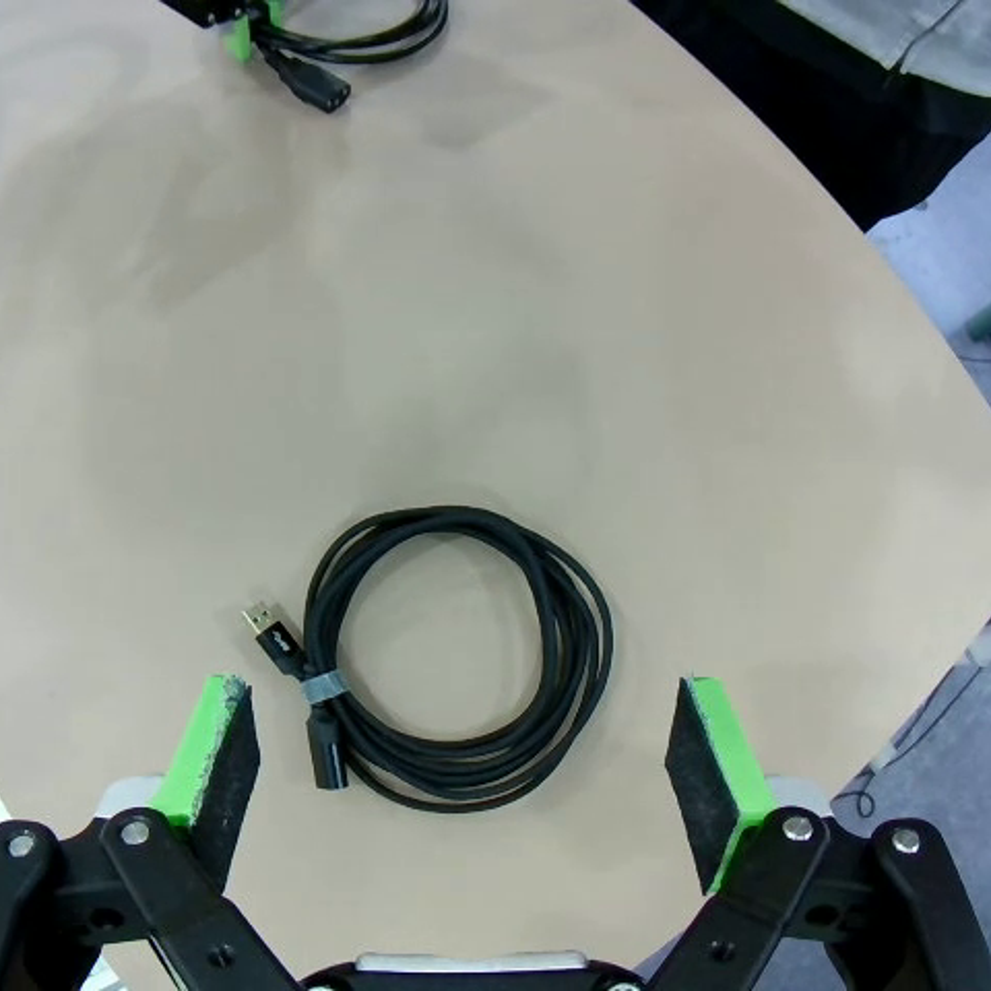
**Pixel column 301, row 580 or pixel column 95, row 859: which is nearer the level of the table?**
pixel column 301, row 580

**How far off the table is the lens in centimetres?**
34.4

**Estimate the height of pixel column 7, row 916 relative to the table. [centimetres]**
26.5

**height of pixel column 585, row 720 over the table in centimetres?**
1.5

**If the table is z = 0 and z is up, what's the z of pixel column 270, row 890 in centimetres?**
0.0

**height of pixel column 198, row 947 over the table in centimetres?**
26.6

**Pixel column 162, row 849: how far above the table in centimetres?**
25.1

